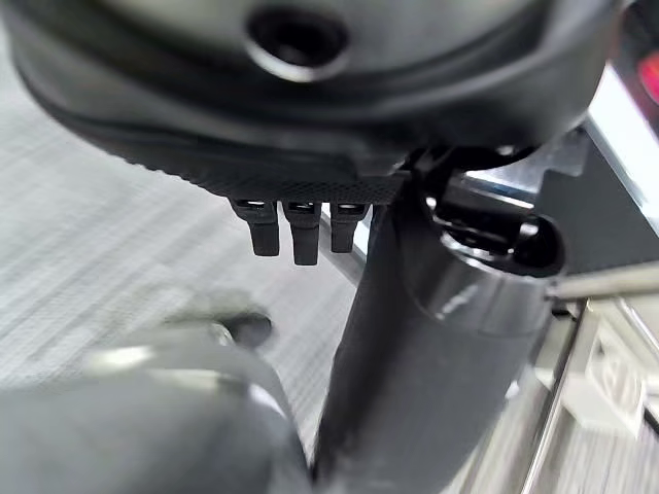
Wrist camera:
Assess if the surface at (141, 195) is at a larger distance from the camera than the surface at (129, 420).
(1) No
(2) Yes
(2)
Depth reading at the surface at (272, 449)?
(1) 171 millimeters
(2) 111 millimeters
(2)
Okay, the surface at (272, 379) versus the surface at (320, 147): which one's closer to the camera?
(1) the surface at (272, 379)
(2) the surface at (320, 147)
(2)
Camera-to-surface at (284, 19) range?
(1) 283 millimeters
(2) 80 millimeters
(3) 42 millimeters
(4) 150 millimeters
(3)
What distance is the surface at (372, 286) from the camera at?
(1) 134 millimeters
(2) 91 millimeters
(2)
